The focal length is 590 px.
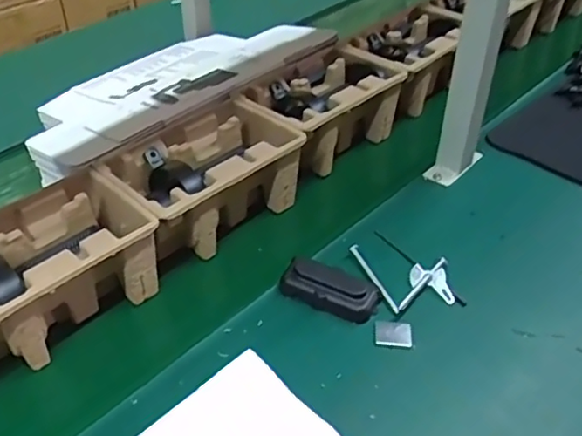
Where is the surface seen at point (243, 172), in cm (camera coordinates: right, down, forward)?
(-5.5, -5.3, 69.0)

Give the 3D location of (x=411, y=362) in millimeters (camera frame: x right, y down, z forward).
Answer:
(119, 143, 598)

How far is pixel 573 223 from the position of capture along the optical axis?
2.547ft

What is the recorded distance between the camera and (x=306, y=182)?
0.85 metres

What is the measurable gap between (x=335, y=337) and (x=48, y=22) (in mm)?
1635

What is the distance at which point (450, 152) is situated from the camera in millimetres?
854

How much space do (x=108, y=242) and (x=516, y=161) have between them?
0.58m

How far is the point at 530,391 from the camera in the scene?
580mm

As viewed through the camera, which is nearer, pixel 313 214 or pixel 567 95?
pixel 313 214

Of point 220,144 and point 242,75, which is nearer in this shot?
point 220,144

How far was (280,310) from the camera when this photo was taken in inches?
25.82

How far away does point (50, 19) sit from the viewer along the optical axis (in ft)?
6.01

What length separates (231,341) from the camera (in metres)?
0.63

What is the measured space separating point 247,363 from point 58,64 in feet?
2.86

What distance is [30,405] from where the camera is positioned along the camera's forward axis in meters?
0.62

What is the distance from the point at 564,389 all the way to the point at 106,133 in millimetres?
607

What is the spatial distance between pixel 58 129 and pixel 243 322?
15.63 inches

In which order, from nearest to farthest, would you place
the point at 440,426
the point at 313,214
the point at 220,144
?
the point at 440,426, the point at 220,144, the point at 313,214

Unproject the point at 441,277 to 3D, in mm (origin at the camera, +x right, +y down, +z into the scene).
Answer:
(166, 67, 673)

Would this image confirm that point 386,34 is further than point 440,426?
Yes

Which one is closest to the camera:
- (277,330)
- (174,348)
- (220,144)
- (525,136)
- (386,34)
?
(277,330)

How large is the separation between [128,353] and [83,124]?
0.33 meters

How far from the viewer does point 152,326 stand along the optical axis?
688mm
